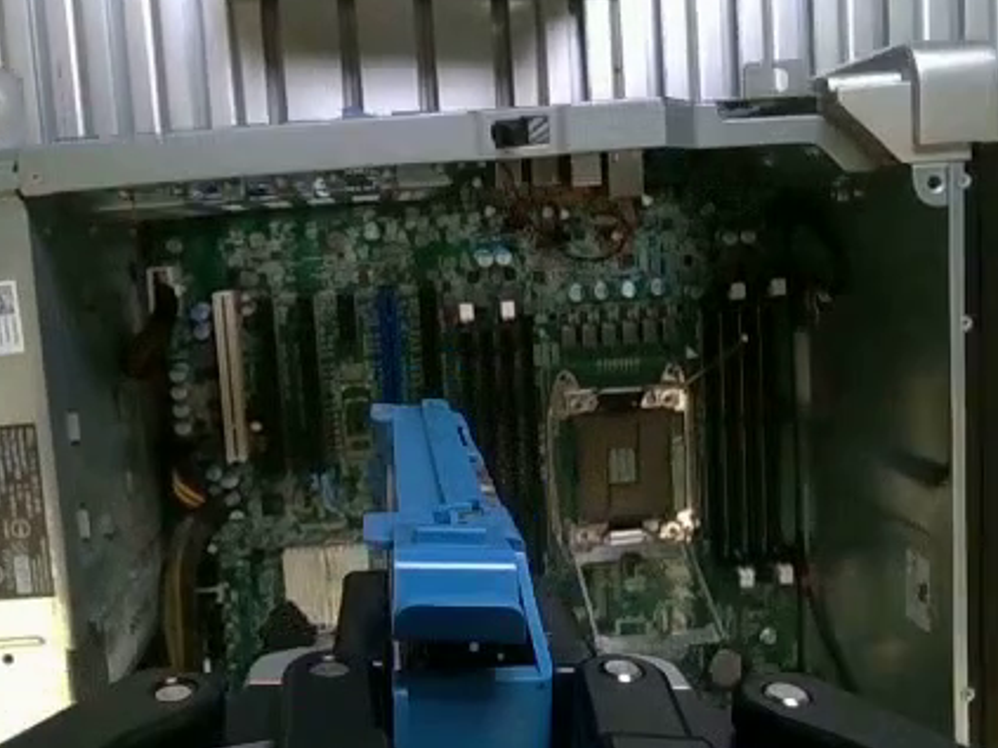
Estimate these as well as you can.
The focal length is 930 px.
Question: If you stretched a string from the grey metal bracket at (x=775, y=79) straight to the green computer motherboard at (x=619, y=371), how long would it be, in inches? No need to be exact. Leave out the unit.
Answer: 7

